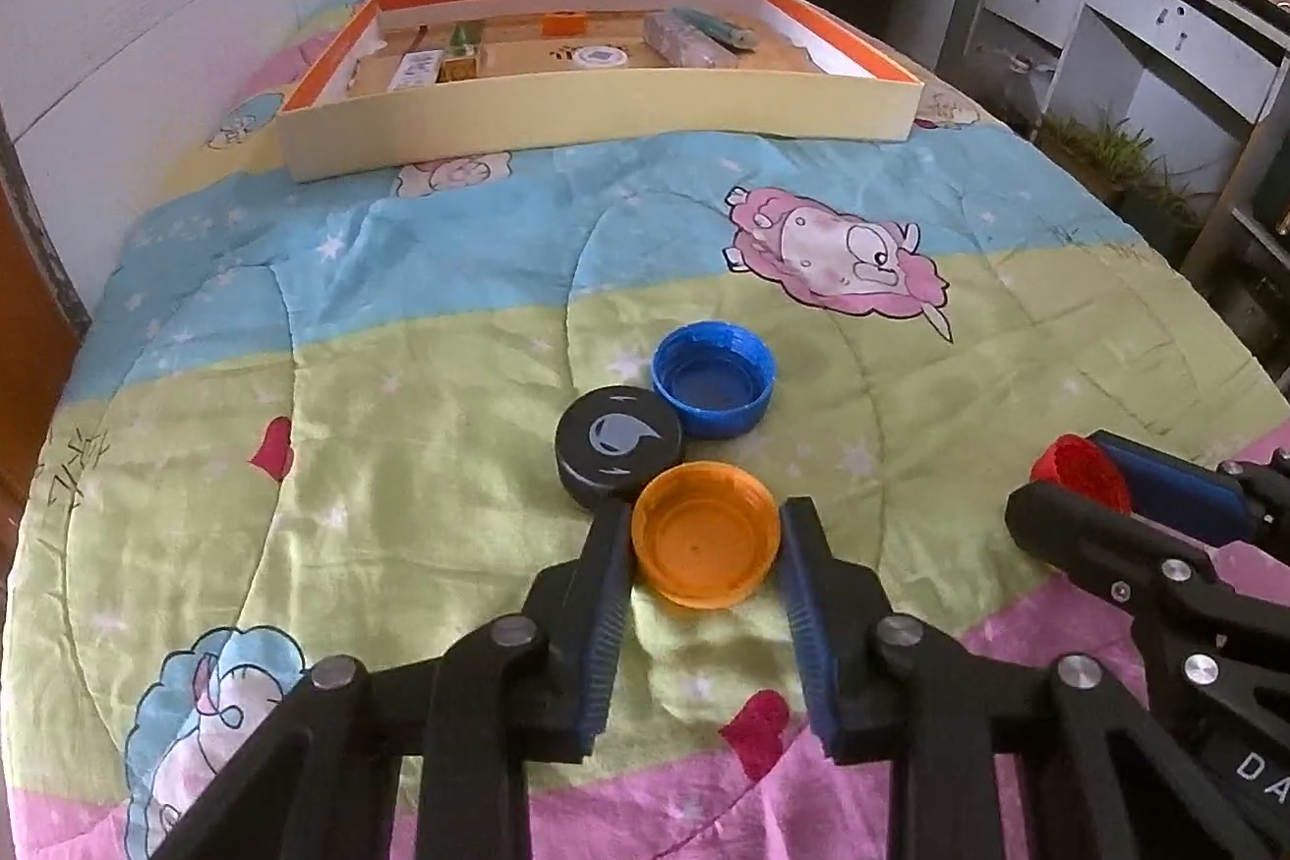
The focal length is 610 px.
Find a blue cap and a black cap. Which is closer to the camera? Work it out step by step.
Blue cap: pixel (714, 381), depth ≈ 15.7 cm
Black cap: pixel (618, 445), depth ≈ 13.0 cm
Comparison: 13.0 < 15.7
Closer to the camera: black cap
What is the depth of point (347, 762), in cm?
5.2
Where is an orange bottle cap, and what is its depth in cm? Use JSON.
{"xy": [707, 548], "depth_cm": 11.9}
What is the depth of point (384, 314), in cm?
16.1
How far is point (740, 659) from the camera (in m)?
0.110
